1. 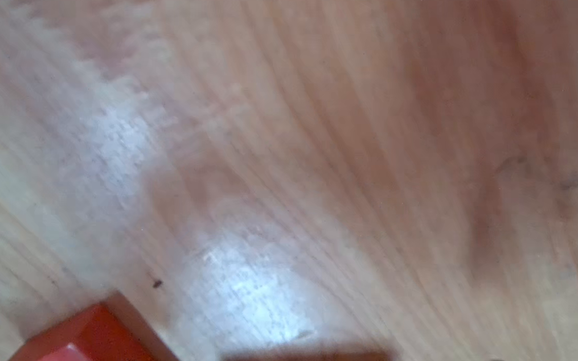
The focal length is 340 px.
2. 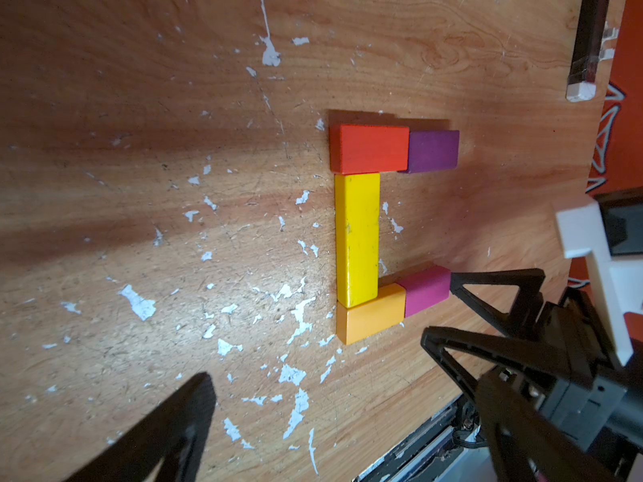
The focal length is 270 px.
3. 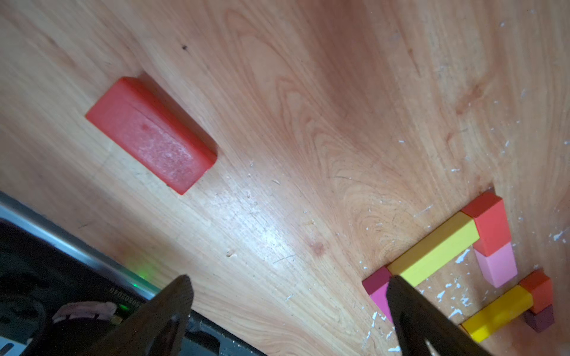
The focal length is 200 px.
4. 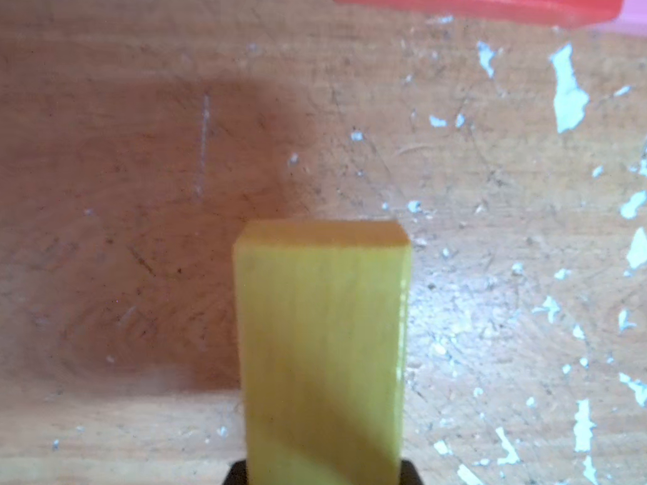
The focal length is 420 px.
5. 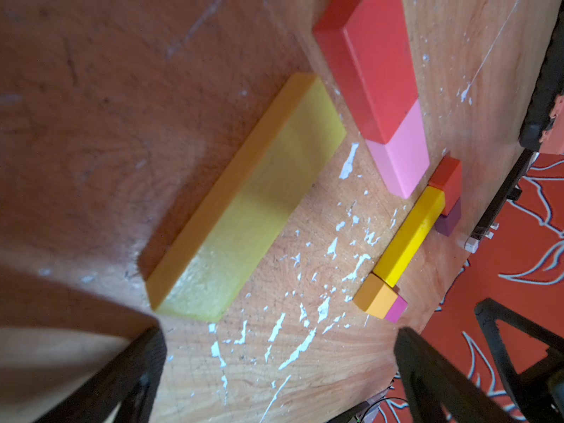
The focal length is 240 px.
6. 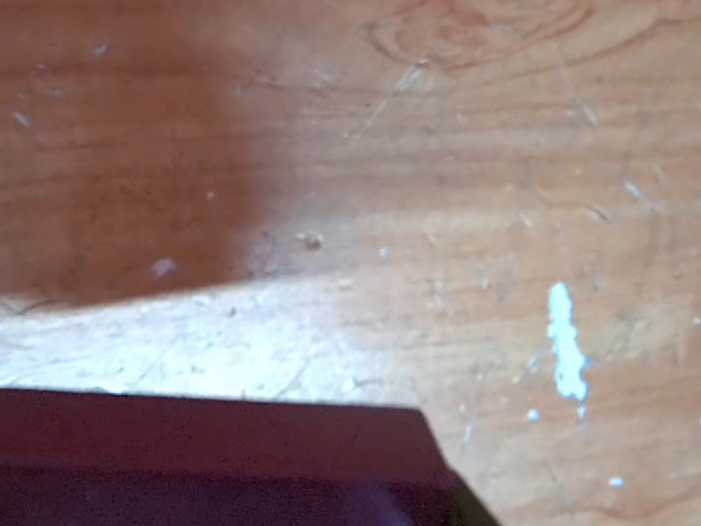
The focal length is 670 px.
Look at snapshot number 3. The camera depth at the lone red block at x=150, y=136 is 11.1 centimetres.
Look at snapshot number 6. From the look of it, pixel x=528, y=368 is 16.4 centimetres from the camera.
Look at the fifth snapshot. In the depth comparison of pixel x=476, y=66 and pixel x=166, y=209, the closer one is pixel x=166, y=209.
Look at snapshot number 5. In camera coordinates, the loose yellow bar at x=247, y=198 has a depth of 8.1 centimetres.
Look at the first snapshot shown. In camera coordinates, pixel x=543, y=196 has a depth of 9.7 centimetres.
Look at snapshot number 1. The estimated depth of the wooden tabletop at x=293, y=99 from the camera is 8.5 centimetres.
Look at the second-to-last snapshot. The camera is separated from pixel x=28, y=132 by 5.0 centimetres.
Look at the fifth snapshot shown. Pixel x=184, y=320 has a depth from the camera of 10.0 centimetres.
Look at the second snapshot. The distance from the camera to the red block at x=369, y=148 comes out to 17.4 centimetres.
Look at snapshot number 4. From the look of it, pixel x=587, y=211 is 11.9 centimetres from the camera.
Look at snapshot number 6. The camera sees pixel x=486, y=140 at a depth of 13.9 centimetres.
